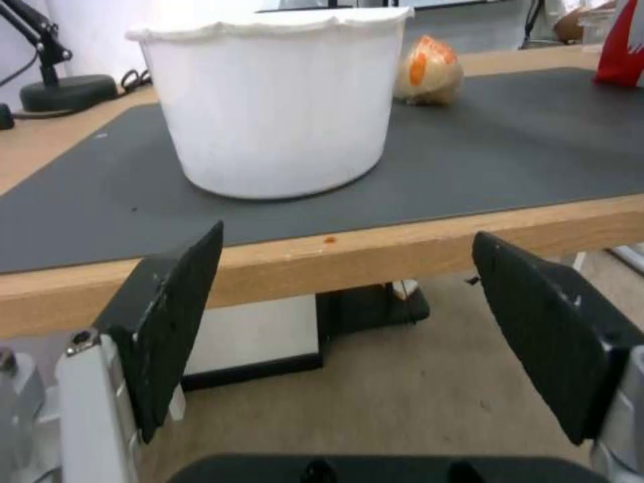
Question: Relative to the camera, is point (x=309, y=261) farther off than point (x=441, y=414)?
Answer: No.

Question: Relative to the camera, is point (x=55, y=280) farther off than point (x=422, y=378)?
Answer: No.

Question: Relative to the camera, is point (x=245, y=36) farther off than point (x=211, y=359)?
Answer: No.

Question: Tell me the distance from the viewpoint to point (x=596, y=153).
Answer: 29.6 cm.

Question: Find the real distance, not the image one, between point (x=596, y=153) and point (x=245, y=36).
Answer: 31.5 cm.

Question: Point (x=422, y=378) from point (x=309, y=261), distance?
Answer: 101.2 cm.

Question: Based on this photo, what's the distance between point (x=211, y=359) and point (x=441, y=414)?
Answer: 75.5 cm.

